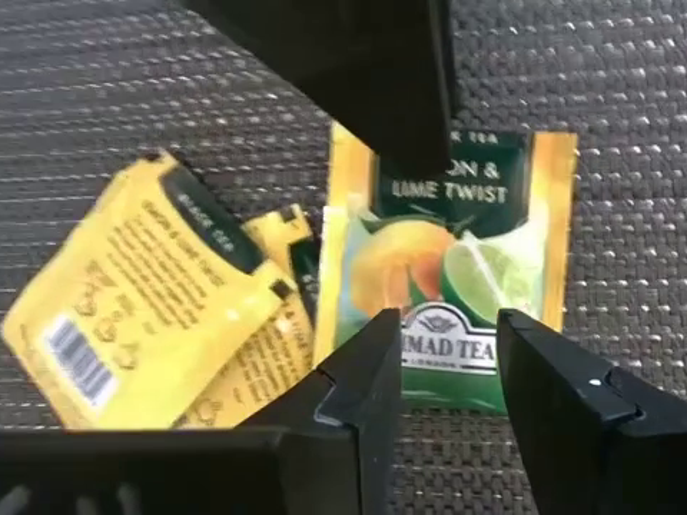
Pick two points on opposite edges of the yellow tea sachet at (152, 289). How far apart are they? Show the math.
True span: about 7.8 cm
Edge pixels: (50, 402), (225, 211)
Apparent span = sqrt((225 - 50)^2 + (402 - 211)^2) = 259 px
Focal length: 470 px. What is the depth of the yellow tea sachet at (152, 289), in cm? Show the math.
Depth = focal length * true span / apparent span = 470 * 7.8 / 259 = 14.2 cm
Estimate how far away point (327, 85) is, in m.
0.091
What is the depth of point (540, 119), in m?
0.130
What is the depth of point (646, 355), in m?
0.123
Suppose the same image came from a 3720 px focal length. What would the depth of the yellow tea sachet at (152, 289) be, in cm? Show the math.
Depth = focal length * true span / apparent span = 3720 * 7.8 / 259 = 112.0 cm
